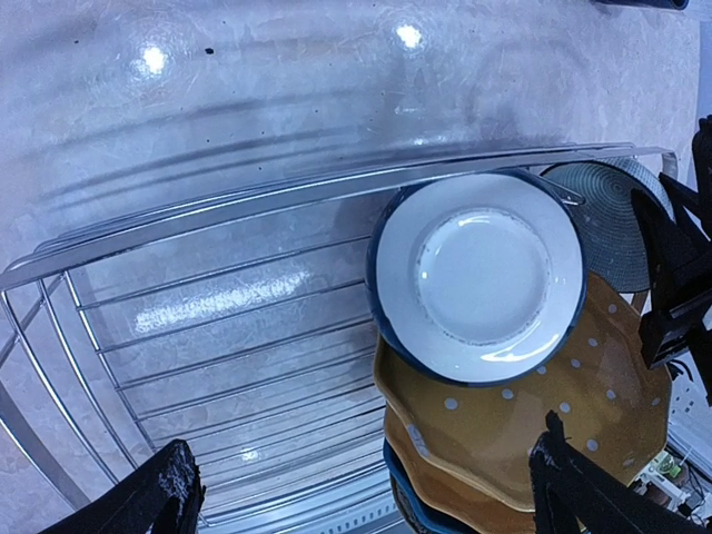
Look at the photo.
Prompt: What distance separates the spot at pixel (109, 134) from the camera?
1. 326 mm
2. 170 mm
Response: 2.

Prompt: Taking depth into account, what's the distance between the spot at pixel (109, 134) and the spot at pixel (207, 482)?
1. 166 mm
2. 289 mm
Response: 2.

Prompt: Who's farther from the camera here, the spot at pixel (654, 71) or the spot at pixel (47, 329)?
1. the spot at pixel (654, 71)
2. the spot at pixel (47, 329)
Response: 1.

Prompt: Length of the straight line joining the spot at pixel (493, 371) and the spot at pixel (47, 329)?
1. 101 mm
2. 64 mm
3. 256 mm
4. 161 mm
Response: 3.

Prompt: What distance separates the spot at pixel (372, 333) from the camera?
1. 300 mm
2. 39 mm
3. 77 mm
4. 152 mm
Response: 1.

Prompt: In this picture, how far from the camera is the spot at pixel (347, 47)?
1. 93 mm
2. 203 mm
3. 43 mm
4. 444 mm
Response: 2.

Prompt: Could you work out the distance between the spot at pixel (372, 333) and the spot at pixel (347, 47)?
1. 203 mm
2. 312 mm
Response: 1.

